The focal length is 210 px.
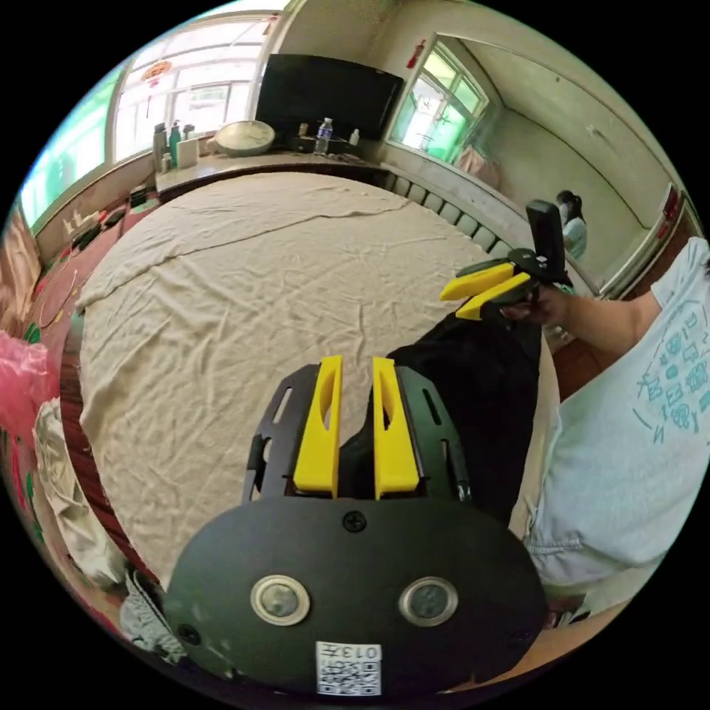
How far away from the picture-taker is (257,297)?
337 mm

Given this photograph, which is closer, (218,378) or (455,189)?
(218,378)

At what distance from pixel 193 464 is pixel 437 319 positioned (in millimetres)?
514

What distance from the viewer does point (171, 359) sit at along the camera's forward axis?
240 millimetres

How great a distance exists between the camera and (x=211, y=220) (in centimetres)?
41.8

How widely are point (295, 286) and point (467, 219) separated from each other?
1447 mm

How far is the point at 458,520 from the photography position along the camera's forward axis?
45 millimetres

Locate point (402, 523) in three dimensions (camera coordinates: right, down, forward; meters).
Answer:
(0.012, 0.043, 0.045)

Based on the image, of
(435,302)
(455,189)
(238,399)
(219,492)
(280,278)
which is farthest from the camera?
(455,189)

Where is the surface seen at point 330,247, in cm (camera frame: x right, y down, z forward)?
(-7.0, -28.4, 47.1)

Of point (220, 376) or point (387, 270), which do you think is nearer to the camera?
point (220, 376)

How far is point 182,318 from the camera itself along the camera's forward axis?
27.3 centimetres

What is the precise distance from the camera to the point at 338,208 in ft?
2.01

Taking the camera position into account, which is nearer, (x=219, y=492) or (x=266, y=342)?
(x=219, y=492)

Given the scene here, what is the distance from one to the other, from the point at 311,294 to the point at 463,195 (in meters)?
1.52

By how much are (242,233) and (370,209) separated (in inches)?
19.92

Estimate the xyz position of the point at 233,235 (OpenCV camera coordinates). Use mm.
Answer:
(-309, -311, 404)

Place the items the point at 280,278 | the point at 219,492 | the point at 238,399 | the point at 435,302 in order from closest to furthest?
1. the point at 219,492
2. the point at 238,399
3. the point at 280,278
4. the point at 435,302

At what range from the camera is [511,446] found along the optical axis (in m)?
0.31

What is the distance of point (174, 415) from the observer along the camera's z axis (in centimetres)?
20.8

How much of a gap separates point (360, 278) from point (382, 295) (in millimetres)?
64

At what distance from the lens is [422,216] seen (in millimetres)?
828

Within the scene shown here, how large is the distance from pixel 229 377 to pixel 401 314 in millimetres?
334
